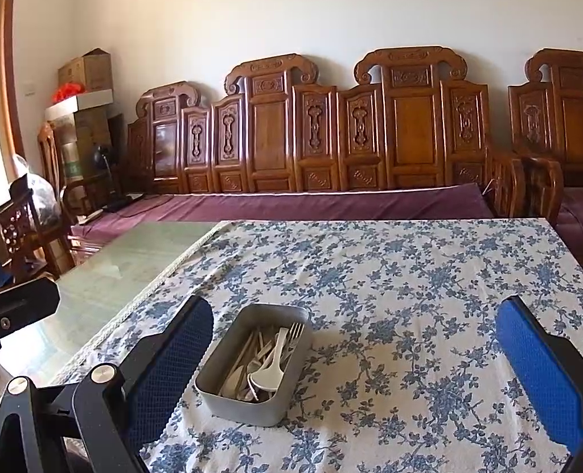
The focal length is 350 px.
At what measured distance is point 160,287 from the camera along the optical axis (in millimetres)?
807

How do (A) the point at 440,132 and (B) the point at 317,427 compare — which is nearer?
(B) the point at 317,427

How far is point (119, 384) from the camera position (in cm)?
7.6

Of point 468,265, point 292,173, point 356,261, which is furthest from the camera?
point 292,173

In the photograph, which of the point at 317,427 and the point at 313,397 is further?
the point at 313,397

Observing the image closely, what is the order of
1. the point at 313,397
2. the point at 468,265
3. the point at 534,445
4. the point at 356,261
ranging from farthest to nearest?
the point at 356,261 → the point at 468,265 → the point at 313,397 → the point at 534,445

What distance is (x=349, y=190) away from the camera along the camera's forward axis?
63.87 inches

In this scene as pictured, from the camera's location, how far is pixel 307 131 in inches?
64.63

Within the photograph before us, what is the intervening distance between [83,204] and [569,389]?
86.18 inches

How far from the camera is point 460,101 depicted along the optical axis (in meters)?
1.340

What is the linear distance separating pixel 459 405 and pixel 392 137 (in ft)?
4.332

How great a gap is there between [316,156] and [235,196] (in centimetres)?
45.7

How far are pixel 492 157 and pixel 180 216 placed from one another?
1.397 meters

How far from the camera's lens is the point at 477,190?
1.321 metres

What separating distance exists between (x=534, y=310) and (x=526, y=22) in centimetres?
142.3

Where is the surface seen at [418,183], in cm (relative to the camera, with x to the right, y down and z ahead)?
(56.7, -23.4, 149.3)

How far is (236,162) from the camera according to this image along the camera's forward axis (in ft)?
5.984

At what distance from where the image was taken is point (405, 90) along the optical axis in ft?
4.677

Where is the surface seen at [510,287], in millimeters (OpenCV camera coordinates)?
(416, 110, 577)

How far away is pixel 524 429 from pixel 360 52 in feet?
5.318

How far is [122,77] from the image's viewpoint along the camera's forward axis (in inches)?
79.87

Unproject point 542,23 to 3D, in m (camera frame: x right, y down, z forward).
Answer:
(1.120, -0.980, 1.081)
